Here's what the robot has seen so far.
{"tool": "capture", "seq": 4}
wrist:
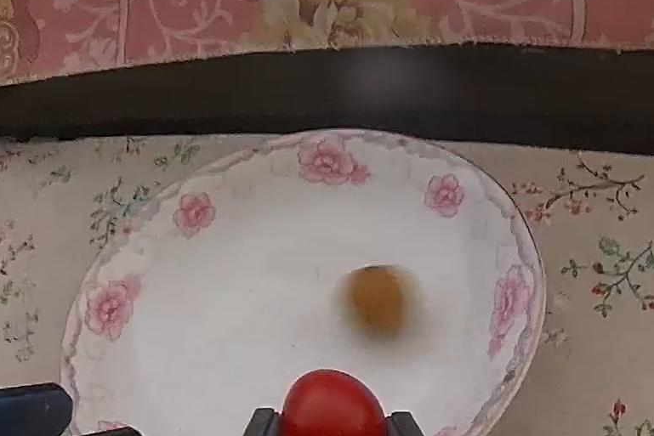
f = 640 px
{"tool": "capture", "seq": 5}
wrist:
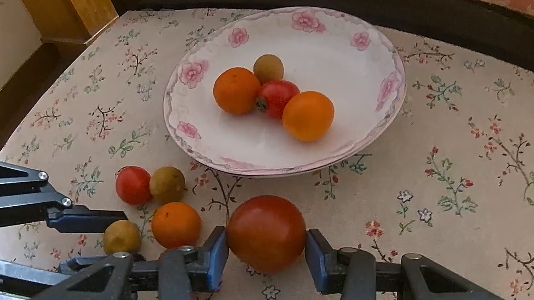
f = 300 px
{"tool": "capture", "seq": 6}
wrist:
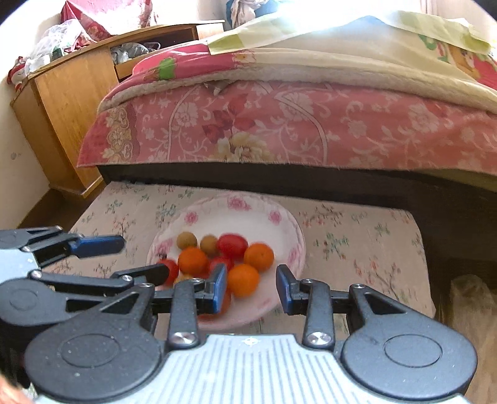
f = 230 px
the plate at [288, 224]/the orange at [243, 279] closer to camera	the orange
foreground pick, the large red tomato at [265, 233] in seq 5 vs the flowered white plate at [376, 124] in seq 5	the large red tomato
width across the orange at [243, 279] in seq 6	1.3 inches
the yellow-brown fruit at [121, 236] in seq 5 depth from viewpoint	6.8 inches
